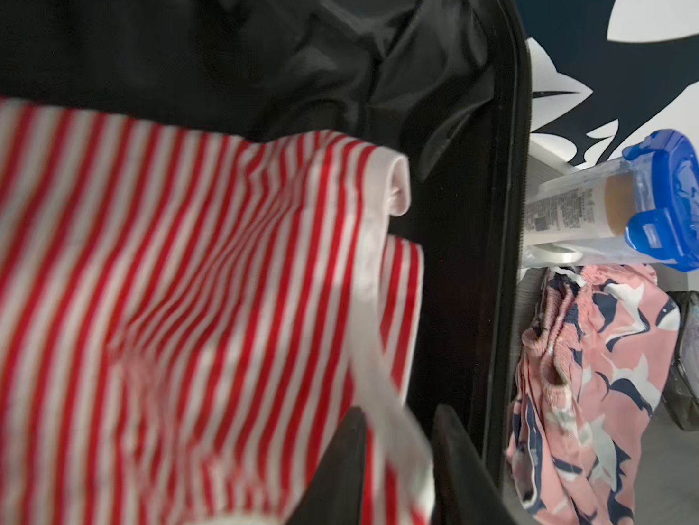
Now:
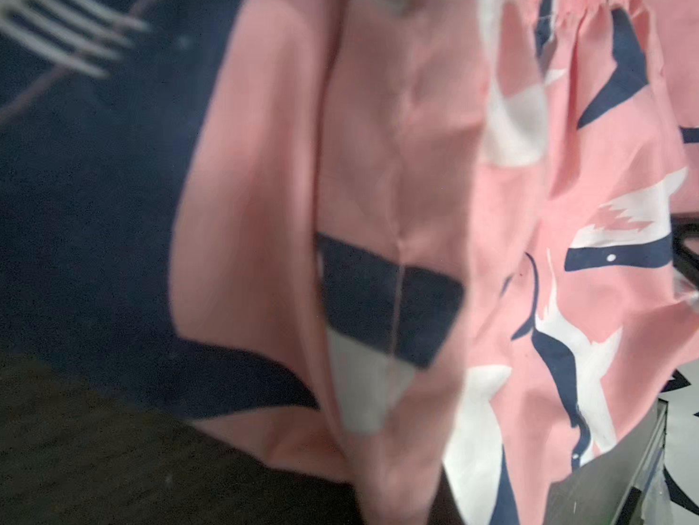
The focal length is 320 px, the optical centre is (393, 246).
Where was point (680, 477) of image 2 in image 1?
out of view
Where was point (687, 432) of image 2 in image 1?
out of view
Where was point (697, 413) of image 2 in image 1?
out of view
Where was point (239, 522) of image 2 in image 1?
out of view
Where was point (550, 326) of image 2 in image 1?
out of view
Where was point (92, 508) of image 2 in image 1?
out of view
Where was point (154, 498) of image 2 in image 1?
out of view
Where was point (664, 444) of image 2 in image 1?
out of view
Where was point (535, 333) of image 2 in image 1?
out of view
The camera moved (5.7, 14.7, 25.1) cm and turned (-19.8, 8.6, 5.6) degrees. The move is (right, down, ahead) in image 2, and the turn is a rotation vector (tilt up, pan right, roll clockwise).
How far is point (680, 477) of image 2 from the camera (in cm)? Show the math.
Match in image 1: out of view, so can't triangulate
Depth by eye ≈ 54.7 cm
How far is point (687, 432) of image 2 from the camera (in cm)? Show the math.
Match in image 1: out of view, so can't triangulate
Depth by eye ≈ 53.6 cm
